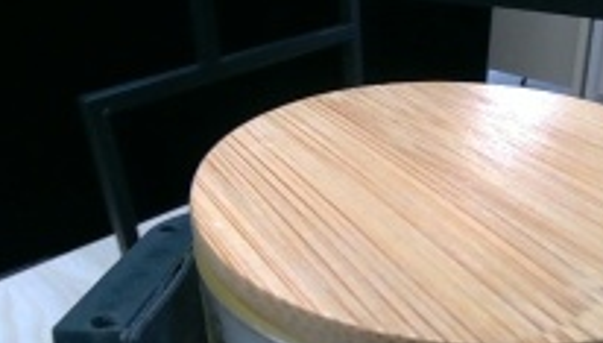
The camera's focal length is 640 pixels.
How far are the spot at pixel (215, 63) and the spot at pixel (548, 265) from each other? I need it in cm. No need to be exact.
34
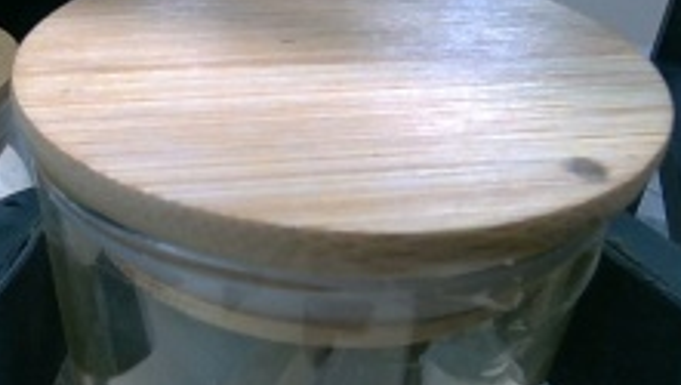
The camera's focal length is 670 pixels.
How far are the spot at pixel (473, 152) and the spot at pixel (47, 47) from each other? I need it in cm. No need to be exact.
5
